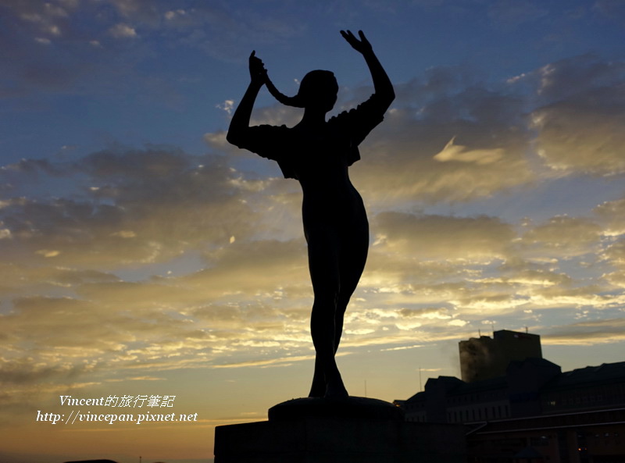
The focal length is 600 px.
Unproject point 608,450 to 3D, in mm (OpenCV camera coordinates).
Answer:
(22867, 16977, 46250)

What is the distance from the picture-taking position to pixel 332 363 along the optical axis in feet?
18.4

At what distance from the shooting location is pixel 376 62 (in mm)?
6621

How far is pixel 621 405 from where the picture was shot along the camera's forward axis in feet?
242

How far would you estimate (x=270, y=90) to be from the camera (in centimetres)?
672

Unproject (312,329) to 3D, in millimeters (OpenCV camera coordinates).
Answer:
(-4, 952, 5785)

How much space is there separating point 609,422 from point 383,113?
3656 centimetres

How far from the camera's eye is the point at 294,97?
6.66 metres

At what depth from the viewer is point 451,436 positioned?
5570mm

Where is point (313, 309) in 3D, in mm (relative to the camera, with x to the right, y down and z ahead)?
(11, 756, 5789)

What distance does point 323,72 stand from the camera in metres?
6.62

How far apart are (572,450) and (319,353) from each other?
4051cm

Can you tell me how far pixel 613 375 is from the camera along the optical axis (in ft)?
258

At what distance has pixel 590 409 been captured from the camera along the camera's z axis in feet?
252
